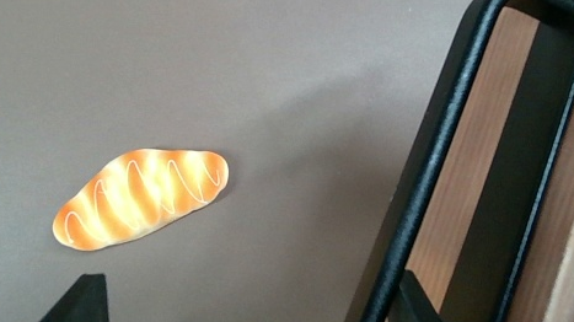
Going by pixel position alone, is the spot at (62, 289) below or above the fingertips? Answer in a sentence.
The spot at (62, 289) appears below the fingertips in the camera image.
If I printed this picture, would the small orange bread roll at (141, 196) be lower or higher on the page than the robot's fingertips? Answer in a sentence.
The small orange bread roll at (141, 196) is higher in the picture.
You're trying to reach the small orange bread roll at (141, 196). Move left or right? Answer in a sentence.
With respect to the fingers, the small orange bread roll at (141, 196) is located on the left.
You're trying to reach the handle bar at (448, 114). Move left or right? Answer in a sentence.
With respect to the fingers, the handle bar at (448, 114) is located on the right.
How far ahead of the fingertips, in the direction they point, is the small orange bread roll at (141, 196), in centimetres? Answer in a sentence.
The remaining forward travel before the fingers are even with the small orange bread roll at (141, 196) is 18.5 centimetres.
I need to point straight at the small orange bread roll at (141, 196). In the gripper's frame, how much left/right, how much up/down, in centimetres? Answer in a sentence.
The alignment correction needed for the small orange bread roll at (141, 196) in the tool frame is 8.9 centimetres left and 4.7 centimetres down.
